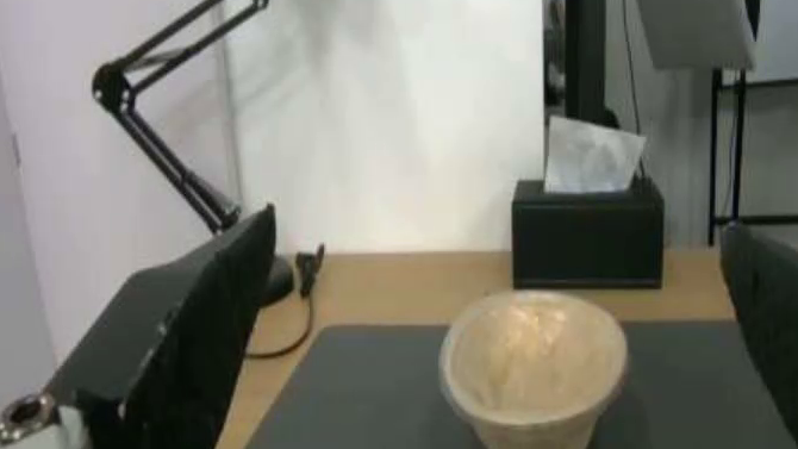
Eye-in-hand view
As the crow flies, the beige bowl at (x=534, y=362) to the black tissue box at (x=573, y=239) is 259 mm.
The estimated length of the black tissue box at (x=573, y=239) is 194 mm.
